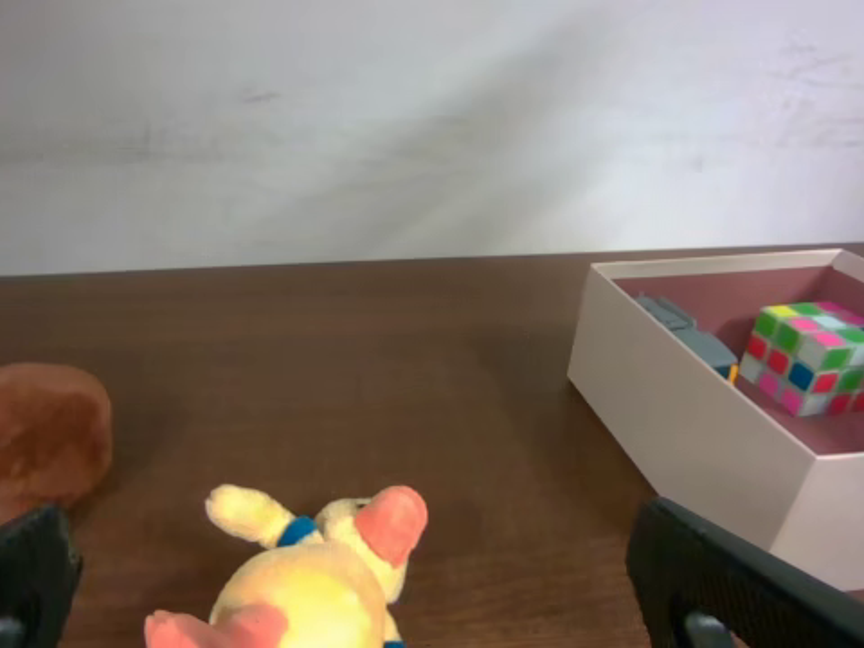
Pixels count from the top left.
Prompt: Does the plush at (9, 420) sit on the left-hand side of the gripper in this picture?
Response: Yes

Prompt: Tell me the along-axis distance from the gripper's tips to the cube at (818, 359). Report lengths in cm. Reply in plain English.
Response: That'd be 25 cm.

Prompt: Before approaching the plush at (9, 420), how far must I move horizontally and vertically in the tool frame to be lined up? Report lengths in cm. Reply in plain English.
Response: The gripper should go 17 cm to the left and 10 cm down.

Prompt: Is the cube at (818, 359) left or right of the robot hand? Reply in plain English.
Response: Right, as far as I can tell.

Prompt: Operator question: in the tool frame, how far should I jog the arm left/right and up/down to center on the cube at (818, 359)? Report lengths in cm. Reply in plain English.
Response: The in-plane displacement from the gripper axis to the cube at (818, 359) amounts to 29 cm to the right and 11 cm down.

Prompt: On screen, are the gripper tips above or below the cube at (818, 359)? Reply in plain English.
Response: In the image, the gripper tips are below the cube at (818, 359).

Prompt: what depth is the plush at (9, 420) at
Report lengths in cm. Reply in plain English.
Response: Somewhere near 29 cm.

